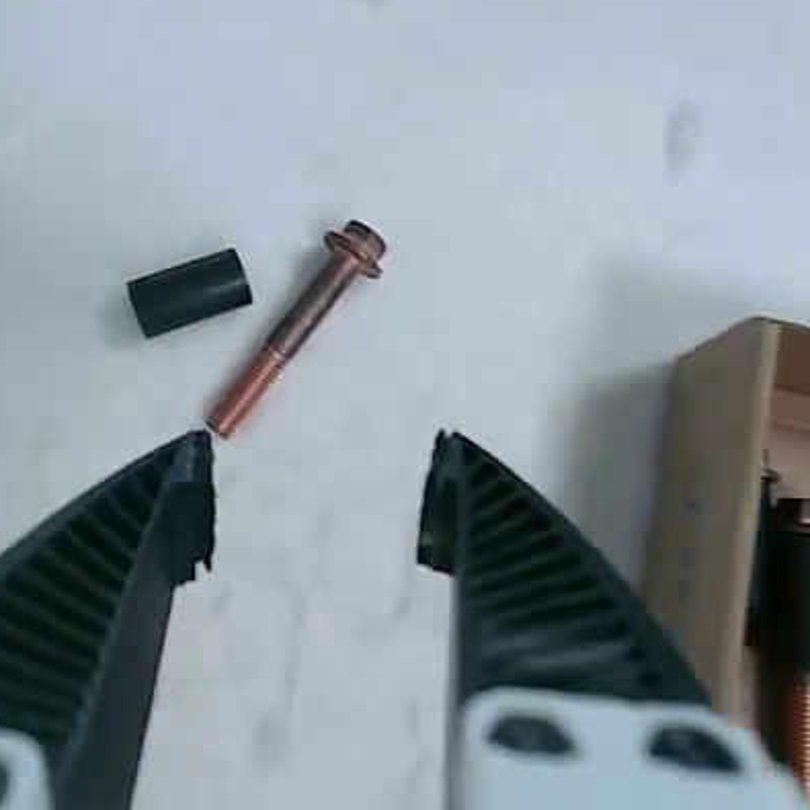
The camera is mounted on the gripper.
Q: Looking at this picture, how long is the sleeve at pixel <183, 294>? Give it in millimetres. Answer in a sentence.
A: Tip to tip, the sleeve at pixel <183, 294> measures about 34 millimetres.
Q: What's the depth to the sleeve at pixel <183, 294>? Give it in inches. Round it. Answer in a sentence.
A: Seen from the camera, the sleeve at pixel <183, 294> lies at a depth of 10 inches.
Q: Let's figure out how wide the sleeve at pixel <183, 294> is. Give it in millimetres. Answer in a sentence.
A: A grasp on the sleeve at pixel <183, 294> requires a jaw opening of about 17 millimetres.
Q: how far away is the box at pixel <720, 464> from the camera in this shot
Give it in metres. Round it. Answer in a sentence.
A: The box at pixel <720, 464> appears at a camera distance of 0.23 metres.
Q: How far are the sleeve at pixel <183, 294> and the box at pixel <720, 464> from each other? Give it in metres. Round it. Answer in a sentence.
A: The Euclidean distance from the sleeve at pixel <183, 294> to the box at pixel <720, 464> measures 0.15 metres.
